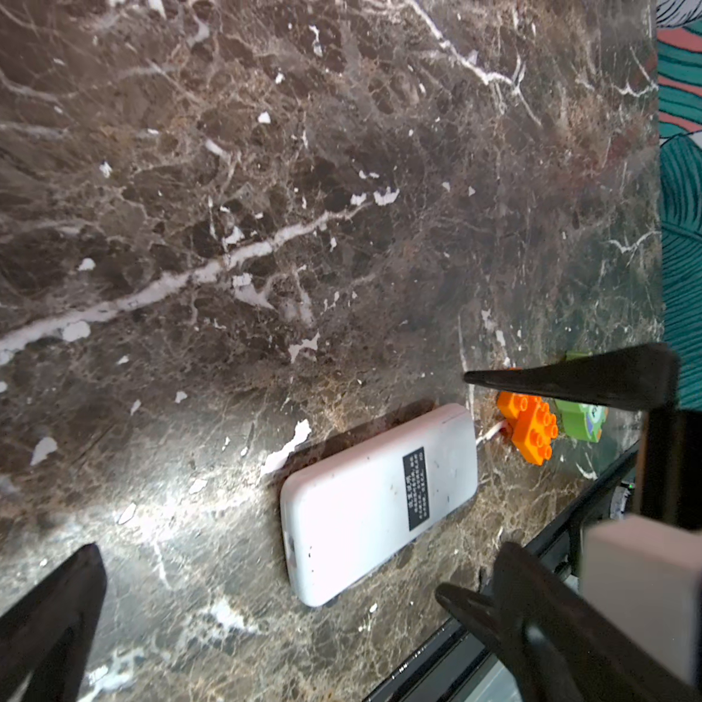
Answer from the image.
- Were both items moved onto the same ray from the camera without changing their distances, which would be the occluded one, the remote control or the brick @ (530, 426)?
- The brick
- With x counting up from the image's left edge, would assigning the owl toy's x to the remote control by mistake give an x that is too small or too large?
- Too large
- If someone said the owl toy is to the right of the remote control in this photo, would they be right?
- Yes
- Suppose the picture is rotated 270 degrees clockwise. Is the brick @ (530, 426) then in the bottom or top half?
- Top
- Moving at the same steady speed straight from the camera, which could the gripper reach first, the owl toy or the remote control?
- The remote control
